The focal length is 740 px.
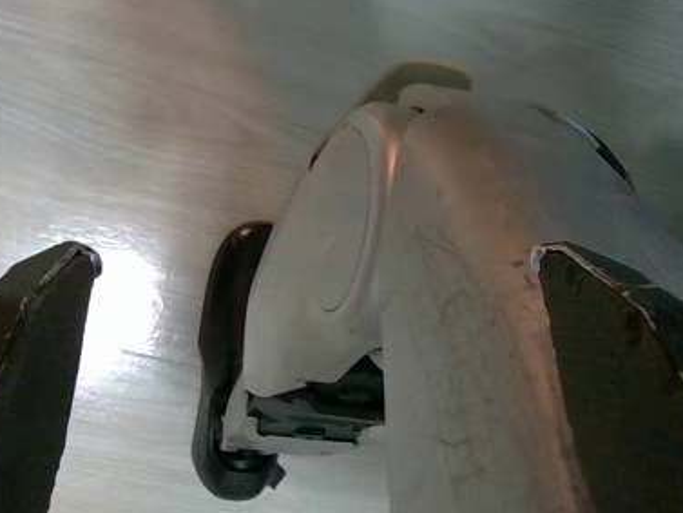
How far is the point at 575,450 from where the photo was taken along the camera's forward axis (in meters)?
0.100

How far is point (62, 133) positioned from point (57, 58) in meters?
0.048

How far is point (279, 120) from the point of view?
1.608 ft

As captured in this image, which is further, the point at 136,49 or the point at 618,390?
the point at 136,49

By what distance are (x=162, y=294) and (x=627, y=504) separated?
44.2cm

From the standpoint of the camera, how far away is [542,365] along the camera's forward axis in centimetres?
11.4

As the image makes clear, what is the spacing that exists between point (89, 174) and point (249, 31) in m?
0.141

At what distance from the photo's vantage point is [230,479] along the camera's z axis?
518mm

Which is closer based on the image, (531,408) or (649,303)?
(649,303)

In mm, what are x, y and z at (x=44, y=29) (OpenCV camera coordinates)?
(-188, -143, 440)

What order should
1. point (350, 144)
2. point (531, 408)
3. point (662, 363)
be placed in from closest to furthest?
point (662, 363) < point (531, 408) < point (350, 144)

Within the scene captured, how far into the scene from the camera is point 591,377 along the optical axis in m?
0.098

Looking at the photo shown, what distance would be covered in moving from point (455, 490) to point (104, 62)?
1.325 feet

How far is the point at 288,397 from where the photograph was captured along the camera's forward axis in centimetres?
35.1

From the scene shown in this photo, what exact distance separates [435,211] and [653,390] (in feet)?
0.273

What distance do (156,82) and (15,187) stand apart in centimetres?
11.4

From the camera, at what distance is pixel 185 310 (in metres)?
0.509

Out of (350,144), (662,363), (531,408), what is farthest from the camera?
(350,144)

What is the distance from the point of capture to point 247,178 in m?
0.497

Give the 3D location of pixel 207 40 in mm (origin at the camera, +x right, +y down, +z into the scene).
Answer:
(-88, -141, 467)

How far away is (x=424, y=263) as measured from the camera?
0.531ft

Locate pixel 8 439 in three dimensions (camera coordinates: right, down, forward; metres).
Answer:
(-0.035, 0.019, 0.075)
